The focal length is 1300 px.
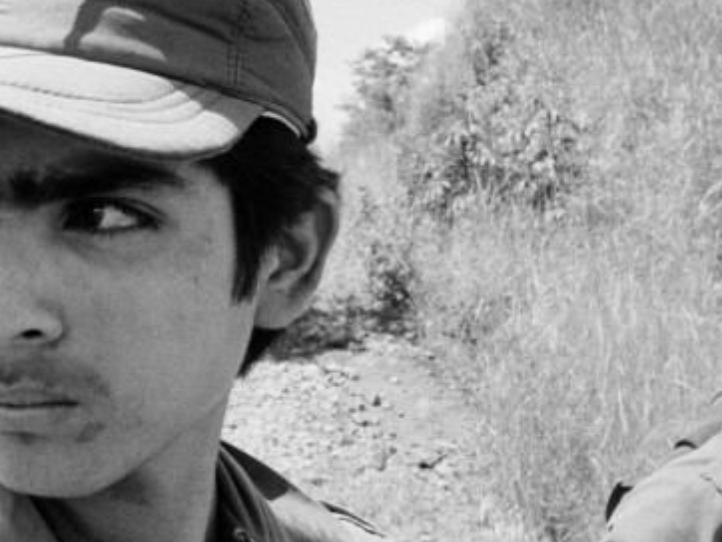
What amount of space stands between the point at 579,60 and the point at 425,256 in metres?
2.86

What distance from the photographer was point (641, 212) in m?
8.83

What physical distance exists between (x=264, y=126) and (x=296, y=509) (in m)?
0.46

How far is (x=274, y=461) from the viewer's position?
7051mm

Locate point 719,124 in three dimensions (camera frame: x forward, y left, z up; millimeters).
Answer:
(9585, -2634, 1070)

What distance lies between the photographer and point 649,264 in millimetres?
8033

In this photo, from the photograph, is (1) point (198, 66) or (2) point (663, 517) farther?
(2) point (663, 517)

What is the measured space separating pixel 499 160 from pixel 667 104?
1462mm

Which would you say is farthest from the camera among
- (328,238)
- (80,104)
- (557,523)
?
(557,523)

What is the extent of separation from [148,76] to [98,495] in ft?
1.28

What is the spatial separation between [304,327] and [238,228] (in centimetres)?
738

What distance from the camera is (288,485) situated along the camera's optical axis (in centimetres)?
154

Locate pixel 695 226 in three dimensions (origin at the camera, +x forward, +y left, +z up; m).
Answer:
(8.68, -2.24, 0.30)

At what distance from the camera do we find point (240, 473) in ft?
4.85

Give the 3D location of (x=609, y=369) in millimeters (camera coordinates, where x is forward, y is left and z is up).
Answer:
(6794, -1316, -521)

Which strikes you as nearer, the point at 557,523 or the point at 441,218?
the point at 557,523

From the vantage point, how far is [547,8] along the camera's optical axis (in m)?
12.4

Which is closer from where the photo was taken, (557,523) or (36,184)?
(36,184)

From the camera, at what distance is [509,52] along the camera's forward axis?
11.3 metres

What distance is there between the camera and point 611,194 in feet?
29.7

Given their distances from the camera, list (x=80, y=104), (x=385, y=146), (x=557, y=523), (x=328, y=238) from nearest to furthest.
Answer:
(x=80, y=104), (x=328, y=238), (x=557, y=523), (x=385, y=146)

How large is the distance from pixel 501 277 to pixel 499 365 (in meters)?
1.04

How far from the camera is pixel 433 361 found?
8.23m
